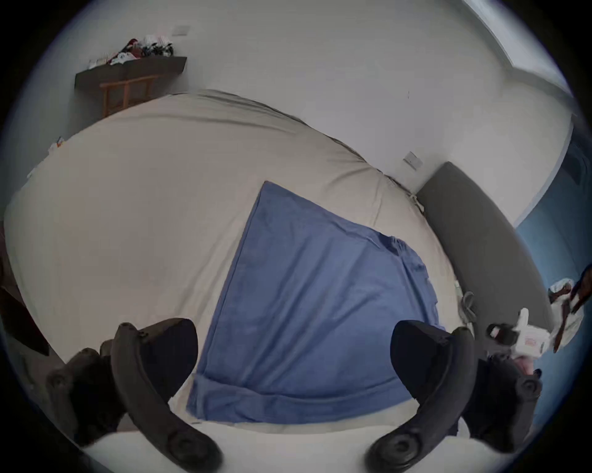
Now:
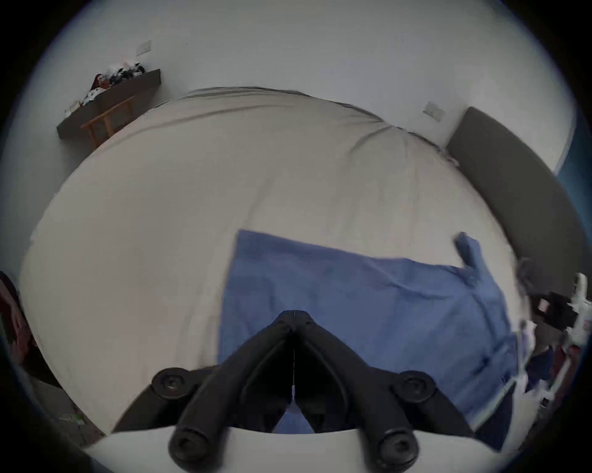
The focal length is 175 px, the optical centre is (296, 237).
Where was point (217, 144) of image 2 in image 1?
[231, 152]
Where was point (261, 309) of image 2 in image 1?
[254, 271]
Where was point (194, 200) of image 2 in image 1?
[212, 191]
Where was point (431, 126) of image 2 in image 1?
[407, 173]
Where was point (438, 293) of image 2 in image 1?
[376, 293]
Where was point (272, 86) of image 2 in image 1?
[279, 108]
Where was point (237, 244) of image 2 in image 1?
[242, 229]
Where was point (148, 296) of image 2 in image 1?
[170, 249]
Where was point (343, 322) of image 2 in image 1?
[305, 291]
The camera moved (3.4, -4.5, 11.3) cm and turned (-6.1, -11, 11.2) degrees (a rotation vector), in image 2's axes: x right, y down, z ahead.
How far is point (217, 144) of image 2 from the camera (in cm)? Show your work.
Same point in image 1: (231, 152)
Lens distortion: too large to triangulate
Depth by eye ≈ 35.5 cm
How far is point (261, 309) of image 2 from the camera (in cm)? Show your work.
Same point in image 1: (254, 271)
Lens distortion: small
Without the rotation = (254, 271) rotated by (6.1, 11, -11.2) degrees = (294, 255)
Disparity in y = 255 - 309 = -54 px
Pixels from centre = 255 - 237 = 18 px
Depth = (focal length × move down - pixels from centre × move ahead) / disparity = (175 × (-4.5) - 18 × 11.3) / (-54) = (-787.5 - 203.4) / (-54) = -990.9 / (-54) = 18.3 cm
